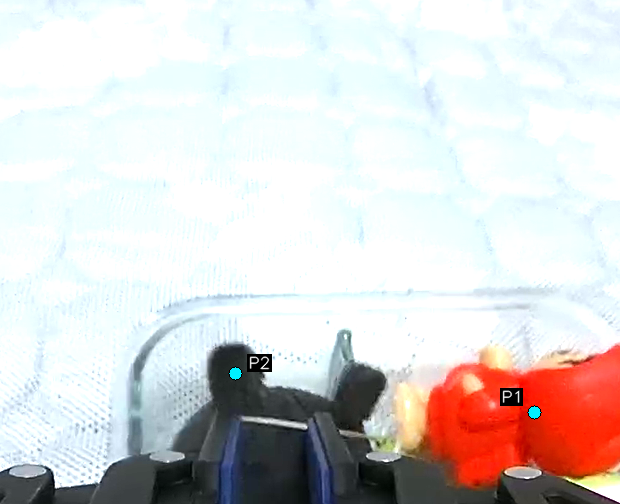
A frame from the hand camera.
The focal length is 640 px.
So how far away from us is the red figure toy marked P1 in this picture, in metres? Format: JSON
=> {"value_m": 0.202}
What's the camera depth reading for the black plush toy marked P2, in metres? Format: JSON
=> {"value_m": 0.172}
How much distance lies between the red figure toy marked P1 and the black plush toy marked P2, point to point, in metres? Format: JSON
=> {"value_m": 0.103}
